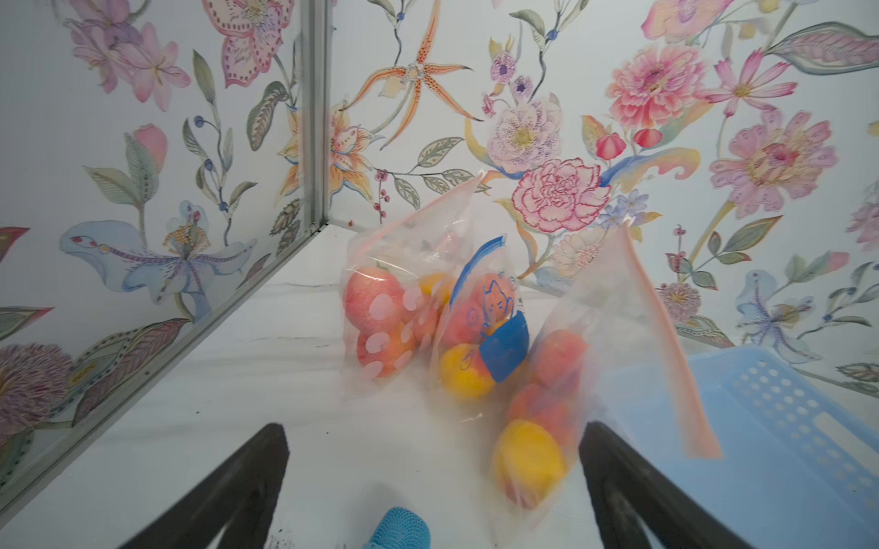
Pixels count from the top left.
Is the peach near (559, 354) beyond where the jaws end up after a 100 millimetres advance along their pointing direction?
Yes.
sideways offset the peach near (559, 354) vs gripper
Right 125 millimetres.
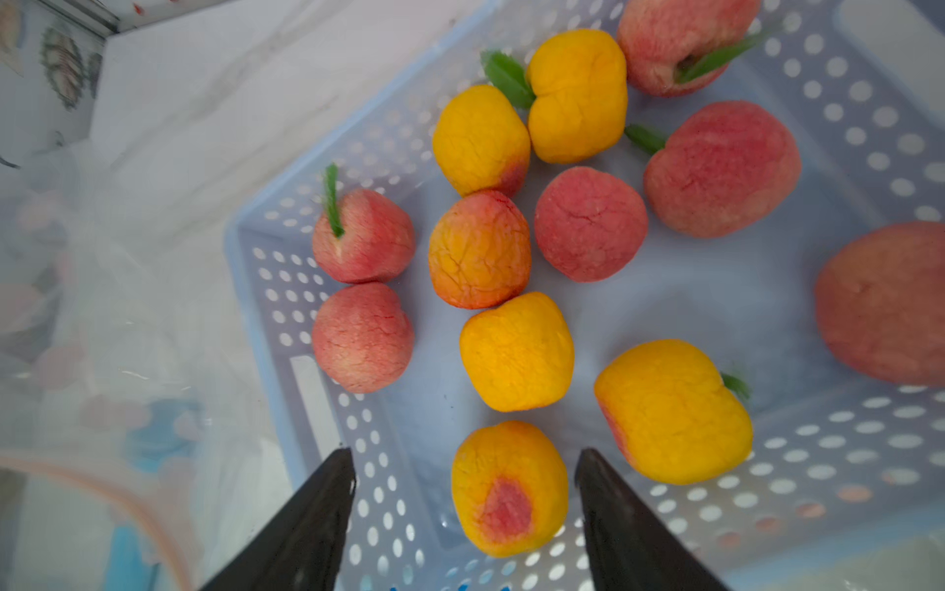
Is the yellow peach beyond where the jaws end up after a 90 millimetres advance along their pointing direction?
No.
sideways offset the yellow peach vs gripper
Right 23 millimetres.
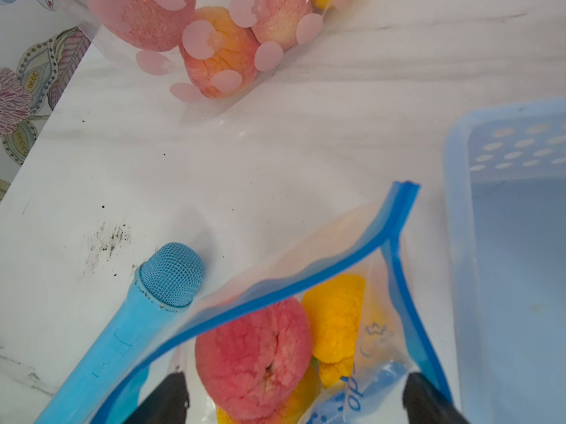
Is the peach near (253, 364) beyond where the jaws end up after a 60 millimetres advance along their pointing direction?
No.
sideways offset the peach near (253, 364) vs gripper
Left 20 millimetres.
